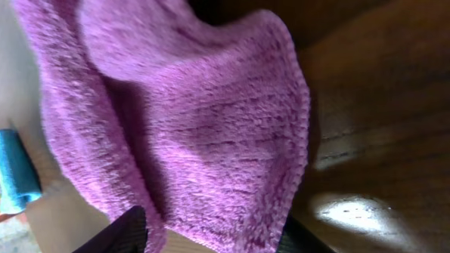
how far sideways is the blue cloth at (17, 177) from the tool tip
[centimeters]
31 cm left
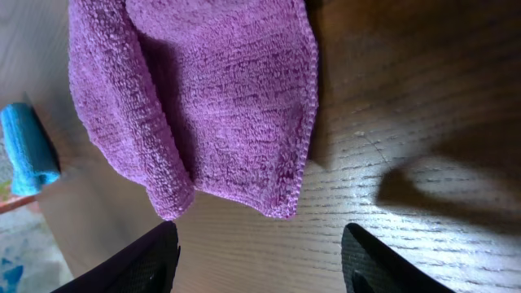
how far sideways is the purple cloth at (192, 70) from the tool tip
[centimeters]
4 cm left
